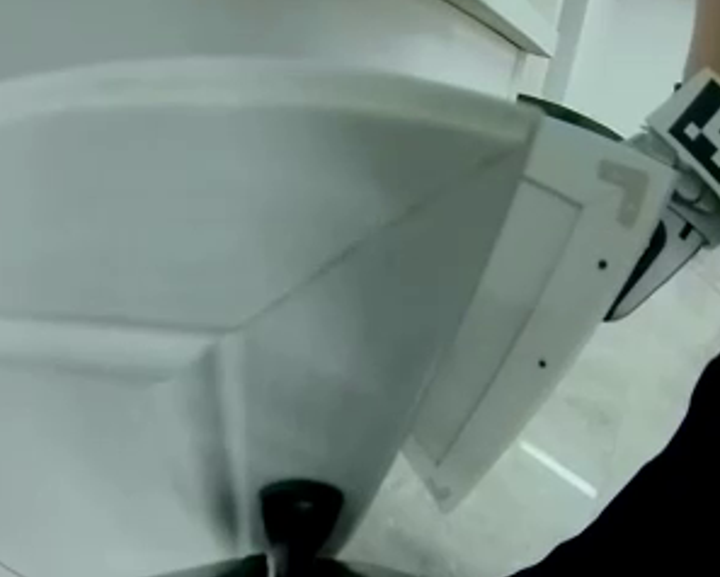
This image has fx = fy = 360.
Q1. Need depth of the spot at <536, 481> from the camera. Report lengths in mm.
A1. 695 mm

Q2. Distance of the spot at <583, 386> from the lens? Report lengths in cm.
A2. 94.6 cm

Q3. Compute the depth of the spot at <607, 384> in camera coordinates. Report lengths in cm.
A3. 98.2 cm

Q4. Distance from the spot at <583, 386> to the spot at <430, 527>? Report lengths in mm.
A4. 646 mm

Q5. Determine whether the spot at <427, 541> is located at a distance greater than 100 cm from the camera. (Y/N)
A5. N

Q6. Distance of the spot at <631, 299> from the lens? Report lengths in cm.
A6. 27.2 cm

